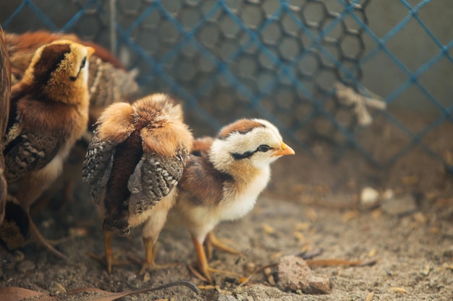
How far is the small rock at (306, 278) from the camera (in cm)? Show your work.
Opposite edges: (277, 272), (328, 278)
Physical size ≈ 30.3 cm
Size in pixels = √((328 - 277)² + (278 - 272)²) = 51 px
Focal length ≈ 520 px
Distance from the camera = focal length · physical size / size in pixels = 520 · 30.3 / 51 = 308.9 cm
